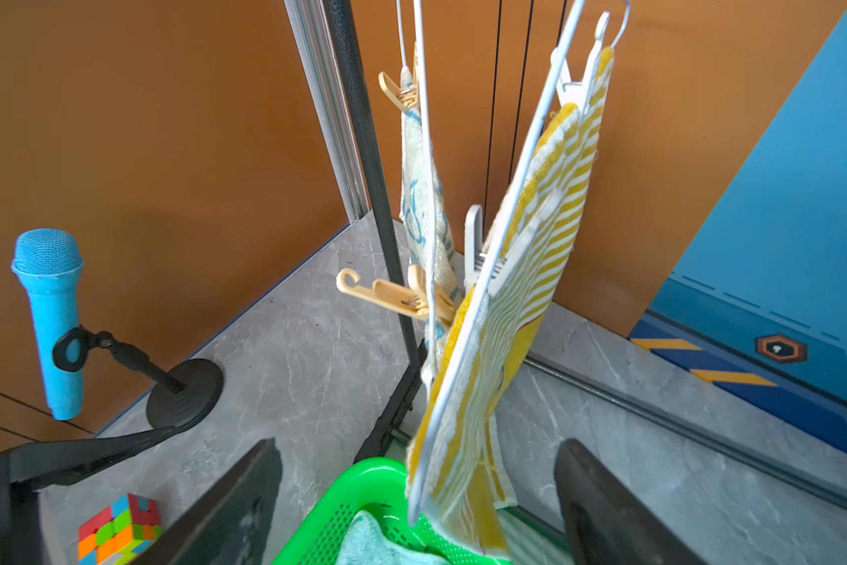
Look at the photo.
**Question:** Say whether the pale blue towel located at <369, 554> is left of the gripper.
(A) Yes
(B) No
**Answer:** A

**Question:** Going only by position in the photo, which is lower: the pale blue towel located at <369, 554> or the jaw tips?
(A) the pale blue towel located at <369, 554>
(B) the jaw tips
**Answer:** A

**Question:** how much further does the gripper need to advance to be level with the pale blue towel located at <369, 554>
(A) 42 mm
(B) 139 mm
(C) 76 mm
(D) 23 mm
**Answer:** B

